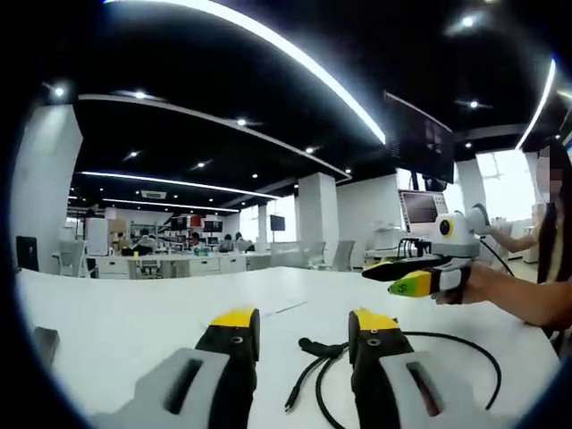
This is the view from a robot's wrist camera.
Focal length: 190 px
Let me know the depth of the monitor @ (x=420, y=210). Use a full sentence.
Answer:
Measured from the camera, the monitor @ (x=420, y=210) is 79.4 cm away.
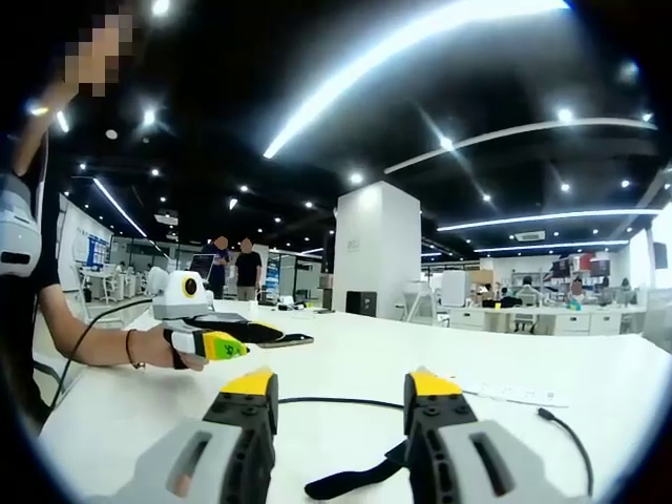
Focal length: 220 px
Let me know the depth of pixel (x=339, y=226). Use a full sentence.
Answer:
Measured from the camera, pixel (x=339, y=226) is 359.7 cm away.
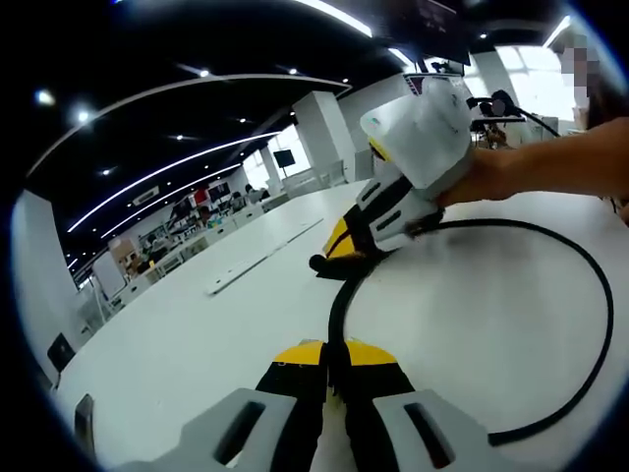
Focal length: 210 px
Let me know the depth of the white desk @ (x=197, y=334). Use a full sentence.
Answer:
Measured from the camera, the white desk @ (x=197, y=334) is 19.4 cm away.
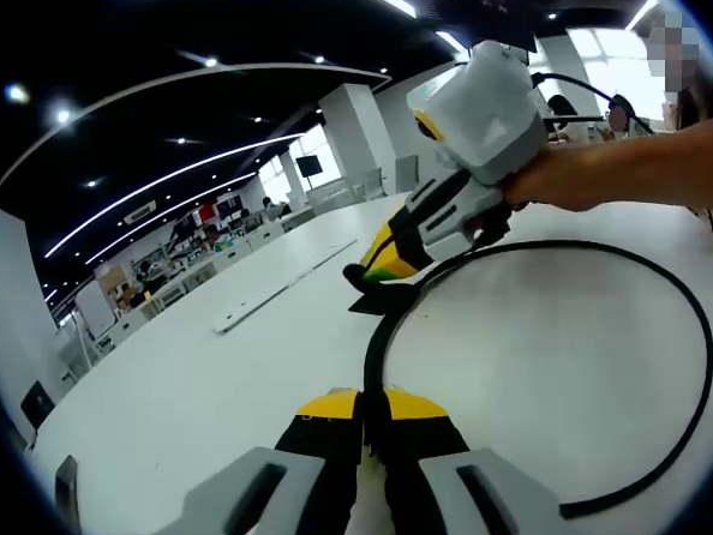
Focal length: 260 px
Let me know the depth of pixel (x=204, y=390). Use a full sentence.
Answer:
Measured from the camera, pixel (x=204, y=390) is 18.5 cm away.
